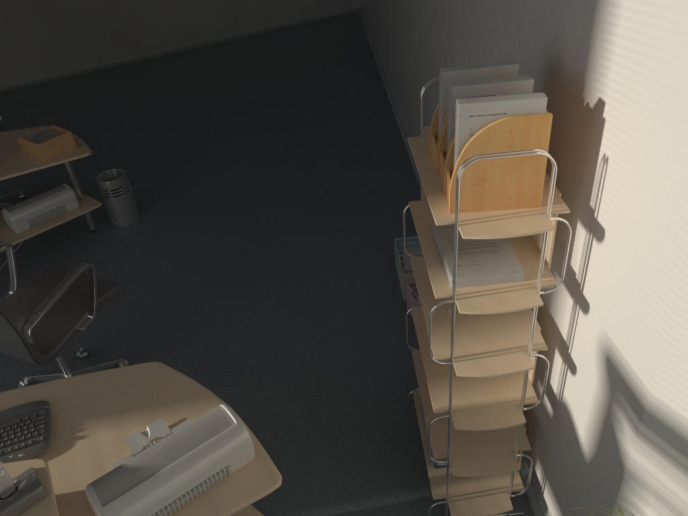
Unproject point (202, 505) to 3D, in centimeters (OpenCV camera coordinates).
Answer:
(-40, 69, 167)

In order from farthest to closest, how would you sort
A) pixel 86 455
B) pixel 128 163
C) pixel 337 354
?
pixel 128 163 > pixel 337 354 > pixel 86 455

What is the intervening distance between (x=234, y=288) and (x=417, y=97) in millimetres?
1972

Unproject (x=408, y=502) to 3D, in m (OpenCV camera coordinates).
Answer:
(0.26, 0.99, 2.42)

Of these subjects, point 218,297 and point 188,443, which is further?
point 218,297

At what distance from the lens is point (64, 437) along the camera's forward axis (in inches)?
74.9

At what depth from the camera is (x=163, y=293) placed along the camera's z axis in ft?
12.1

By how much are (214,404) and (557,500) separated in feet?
4.12

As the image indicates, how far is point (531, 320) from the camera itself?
196 centimetres

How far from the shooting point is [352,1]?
913cm

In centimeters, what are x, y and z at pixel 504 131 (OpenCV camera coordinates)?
(39, -31, 146)

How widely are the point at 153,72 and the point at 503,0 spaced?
6201mm

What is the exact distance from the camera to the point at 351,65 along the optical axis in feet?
23.1

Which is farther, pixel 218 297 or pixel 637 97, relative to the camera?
pixel 218 297

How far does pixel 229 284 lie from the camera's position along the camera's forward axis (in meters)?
3.72

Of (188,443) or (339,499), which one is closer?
(188,443)

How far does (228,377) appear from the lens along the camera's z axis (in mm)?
3071

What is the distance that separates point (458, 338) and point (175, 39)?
24.4 feet

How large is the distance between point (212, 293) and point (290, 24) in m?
6.29

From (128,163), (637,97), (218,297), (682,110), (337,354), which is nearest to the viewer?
(682,110)

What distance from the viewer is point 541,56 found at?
184 cm

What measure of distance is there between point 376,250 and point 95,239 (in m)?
2.04

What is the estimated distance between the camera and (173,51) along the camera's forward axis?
811cm
